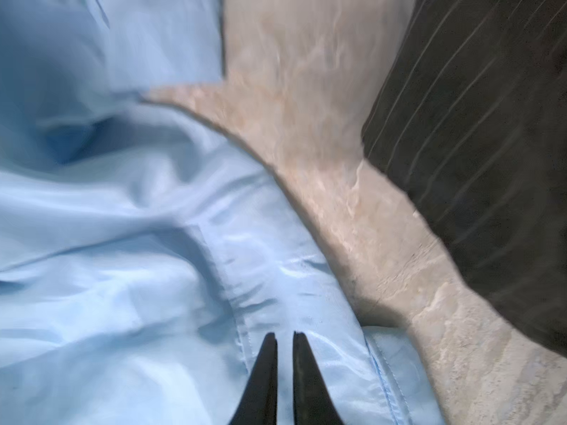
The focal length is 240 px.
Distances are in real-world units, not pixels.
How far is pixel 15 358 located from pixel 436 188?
0.322 meters

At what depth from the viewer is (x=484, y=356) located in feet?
0.641

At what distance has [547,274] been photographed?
8.8 cm

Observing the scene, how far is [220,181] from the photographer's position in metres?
0.205

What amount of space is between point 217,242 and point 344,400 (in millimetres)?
158

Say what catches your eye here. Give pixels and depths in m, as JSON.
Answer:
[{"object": "dark pinstriped shirt", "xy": [504, 147], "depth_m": 0.089}]

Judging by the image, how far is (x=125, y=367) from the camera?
0.587ft

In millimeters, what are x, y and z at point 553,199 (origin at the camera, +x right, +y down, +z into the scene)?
(100, -4, 88)

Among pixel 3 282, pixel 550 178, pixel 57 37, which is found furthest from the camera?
pixel 57 37

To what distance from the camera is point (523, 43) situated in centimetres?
8.7

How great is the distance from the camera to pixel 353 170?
203 mm

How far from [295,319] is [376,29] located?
24.1 cm

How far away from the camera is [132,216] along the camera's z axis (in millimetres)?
187

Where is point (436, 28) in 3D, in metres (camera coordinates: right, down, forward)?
(0.061, -0.069, 0.094)

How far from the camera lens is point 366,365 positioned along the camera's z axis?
190mm

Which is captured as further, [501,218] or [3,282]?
[3,282]

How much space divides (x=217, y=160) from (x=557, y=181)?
199 millimetres

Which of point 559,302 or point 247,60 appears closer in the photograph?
point 559,302
